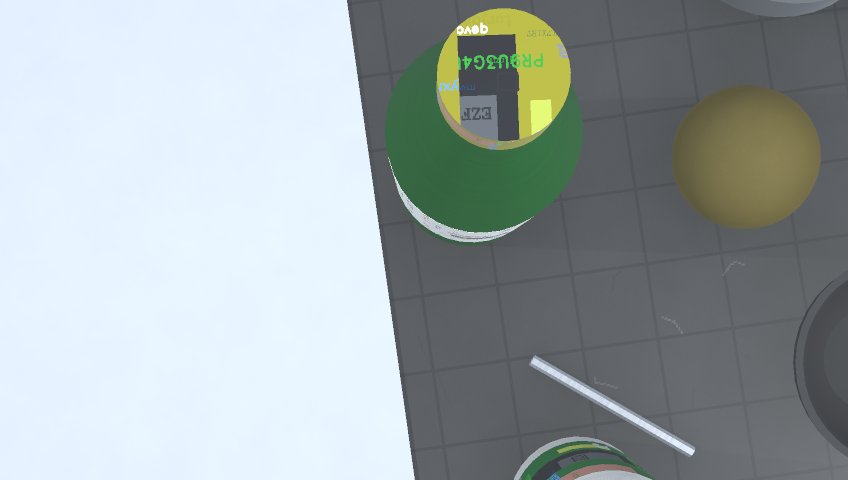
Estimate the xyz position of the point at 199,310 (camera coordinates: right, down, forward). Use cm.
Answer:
(-25.7, 8.1, 135.8)

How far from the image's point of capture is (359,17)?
50.0cm

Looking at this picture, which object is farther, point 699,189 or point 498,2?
point 498,2

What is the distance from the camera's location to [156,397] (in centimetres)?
135.4

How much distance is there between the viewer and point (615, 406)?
489 mm

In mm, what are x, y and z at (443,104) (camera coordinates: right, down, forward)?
(4, -31, 268)

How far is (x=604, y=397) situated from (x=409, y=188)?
0.17 meters

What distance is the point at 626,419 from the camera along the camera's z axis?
490 mm

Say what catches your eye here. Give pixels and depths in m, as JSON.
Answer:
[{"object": "bottle", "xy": [484, 128], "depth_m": 0.266}, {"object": "ball", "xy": [746, 157], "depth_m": 0.441}]

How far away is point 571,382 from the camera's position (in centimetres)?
48.9

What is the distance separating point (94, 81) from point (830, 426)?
1078 mm

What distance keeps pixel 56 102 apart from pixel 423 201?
110.9cm

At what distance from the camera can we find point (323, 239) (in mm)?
1361

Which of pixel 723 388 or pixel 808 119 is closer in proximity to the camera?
pixel 808 119

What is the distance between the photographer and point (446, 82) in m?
0.27

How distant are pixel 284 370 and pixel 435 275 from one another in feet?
2.90

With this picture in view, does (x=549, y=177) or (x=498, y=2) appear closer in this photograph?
(x=549, y=177)

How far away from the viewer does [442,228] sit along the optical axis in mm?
402
